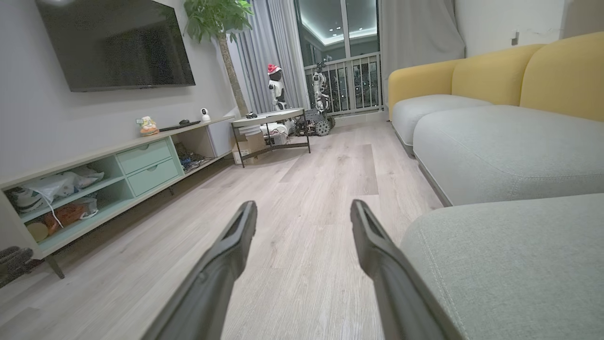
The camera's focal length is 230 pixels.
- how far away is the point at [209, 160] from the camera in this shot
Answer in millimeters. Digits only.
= 2157
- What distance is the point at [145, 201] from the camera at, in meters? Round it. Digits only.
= 1.97
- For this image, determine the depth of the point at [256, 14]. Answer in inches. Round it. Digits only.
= 131
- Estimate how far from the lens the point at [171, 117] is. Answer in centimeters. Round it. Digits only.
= 217
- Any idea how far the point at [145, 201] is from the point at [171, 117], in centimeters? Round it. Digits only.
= 79
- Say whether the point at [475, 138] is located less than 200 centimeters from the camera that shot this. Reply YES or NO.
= YES
